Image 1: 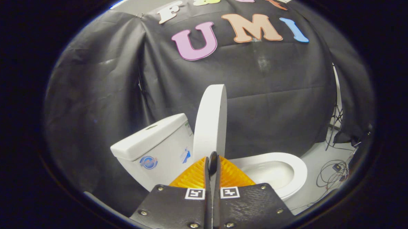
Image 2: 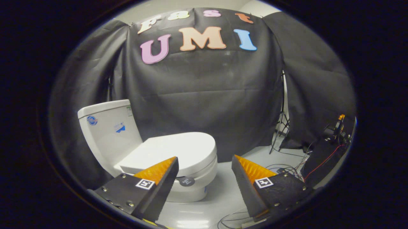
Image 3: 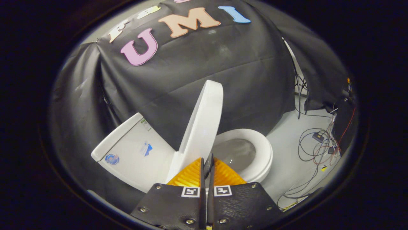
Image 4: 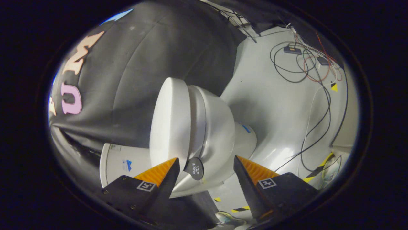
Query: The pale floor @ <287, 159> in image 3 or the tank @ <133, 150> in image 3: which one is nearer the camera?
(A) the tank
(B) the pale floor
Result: (A) the tank
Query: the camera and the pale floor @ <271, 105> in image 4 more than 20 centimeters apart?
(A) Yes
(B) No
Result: (A) Yes
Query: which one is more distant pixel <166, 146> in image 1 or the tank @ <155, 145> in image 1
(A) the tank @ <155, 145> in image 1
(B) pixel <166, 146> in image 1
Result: (B) pixel <166, 146> in image 1
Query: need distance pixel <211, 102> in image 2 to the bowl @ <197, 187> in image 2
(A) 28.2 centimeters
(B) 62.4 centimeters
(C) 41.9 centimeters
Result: (B) 62.4 centimeters
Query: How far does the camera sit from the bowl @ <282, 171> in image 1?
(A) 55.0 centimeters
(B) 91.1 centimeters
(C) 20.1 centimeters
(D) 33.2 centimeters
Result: (D) 33.2 centimeters
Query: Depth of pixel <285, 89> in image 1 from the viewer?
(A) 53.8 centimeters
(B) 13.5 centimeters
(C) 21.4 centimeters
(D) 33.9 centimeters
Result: (A) 53.8 centimeters
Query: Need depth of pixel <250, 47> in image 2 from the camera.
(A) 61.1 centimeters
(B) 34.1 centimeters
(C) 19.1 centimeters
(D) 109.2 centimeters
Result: (A) 61.1 centimeters
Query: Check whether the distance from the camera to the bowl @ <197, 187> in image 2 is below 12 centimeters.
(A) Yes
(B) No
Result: (B) No
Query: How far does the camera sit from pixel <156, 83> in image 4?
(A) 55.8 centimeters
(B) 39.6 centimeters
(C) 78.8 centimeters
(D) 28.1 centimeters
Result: (A) 55.8 centimeters
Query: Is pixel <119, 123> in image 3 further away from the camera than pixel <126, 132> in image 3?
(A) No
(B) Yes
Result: (B) Yes
